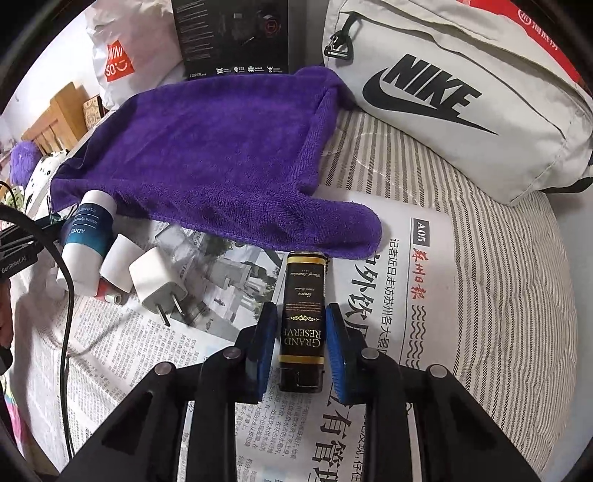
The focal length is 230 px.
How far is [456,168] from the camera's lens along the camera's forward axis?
0.637 ft

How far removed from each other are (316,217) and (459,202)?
153 millimetres

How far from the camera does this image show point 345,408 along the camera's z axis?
0.10 m

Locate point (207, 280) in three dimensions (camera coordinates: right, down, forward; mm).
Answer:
(-60, 18, 136)

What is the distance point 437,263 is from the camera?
0.437 ft

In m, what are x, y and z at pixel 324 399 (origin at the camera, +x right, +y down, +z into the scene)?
(0.012, 0.078, 0.102)

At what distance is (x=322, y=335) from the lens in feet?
0.36

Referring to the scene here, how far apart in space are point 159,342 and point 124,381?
0.04 metres

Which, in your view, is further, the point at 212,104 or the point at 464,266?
the point at 212,104

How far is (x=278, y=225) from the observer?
12.1 centimetres

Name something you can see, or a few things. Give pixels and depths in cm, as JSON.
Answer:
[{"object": "dark box", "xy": [302, 320], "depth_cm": 11.3}, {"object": "purple towel", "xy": [222, 159], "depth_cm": 18.2}, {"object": "newspaper", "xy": [426, 296], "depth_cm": 12.5}, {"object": "white plug", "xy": [158, 283], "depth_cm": 10.8}]

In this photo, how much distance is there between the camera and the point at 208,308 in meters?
0.13

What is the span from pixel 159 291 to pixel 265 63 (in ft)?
1.21

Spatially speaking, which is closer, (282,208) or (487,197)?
(282,208)

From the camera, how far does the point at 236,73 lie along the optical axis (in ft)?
0.97

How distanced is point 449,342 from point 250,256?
0.455 feet

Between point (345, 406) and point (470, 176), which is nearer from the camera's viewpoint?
point (345, 406)

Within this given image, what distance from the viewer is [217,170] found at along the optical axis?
175mm
